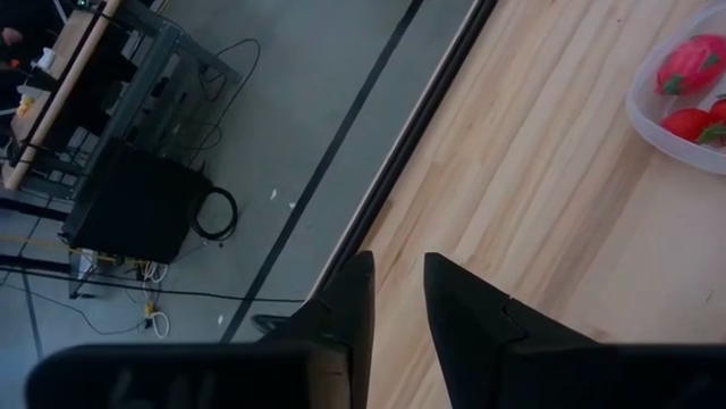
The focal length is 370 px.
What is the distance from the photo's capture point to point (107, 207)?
6.378ft

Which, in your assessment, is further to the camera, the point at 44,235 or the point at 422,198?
the point at 44,235

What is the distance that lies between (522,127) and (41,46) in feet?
9.554

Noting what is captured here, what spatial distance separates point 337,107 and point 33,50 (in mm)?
1891

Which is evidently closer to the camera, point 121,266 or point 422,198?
point 422,198

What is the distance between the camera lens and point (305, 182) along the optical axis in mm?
1944

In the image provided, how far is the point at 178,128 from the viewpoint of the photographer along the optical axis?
114.27 inches

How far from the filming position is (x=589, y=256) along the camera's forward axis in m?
0.390

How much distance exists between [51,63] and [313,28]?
1498 mm

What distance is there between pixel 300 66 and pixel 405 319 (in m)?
2.151

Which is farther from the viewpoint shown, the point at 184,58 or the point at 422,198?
the point at 184,58

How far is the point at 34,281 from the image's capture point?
136.80 inches

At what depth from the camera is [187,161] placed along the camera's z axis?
2.652 m

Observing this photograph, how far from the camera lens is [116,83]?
2.114 m

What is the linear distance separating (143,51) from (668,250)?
268.7 cm

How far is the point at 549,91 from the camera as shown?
47.1 cm

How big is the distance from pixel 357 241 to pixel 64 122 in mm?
2218

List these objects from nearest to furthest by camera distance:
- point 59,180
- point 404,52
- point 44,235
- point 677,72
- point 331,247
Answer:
point 677,72 < point 331,247 < point 404,52 < point 59,180 < point 44,235

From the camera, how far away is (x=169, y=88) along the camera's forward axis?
8.502 ft

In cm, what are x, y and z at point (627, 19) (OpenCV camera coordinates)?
(32.2, -23.0, 44.5)

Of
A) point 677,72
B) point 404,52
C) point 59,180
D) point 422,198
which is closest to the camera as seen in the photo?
point 677,72

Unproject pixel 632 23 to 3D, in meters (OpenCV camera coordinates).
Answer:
(0.324, -0.224, 0.441)

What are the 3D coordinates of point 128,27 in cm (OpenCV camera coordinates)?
(-133.2, -101.0, 204.2)
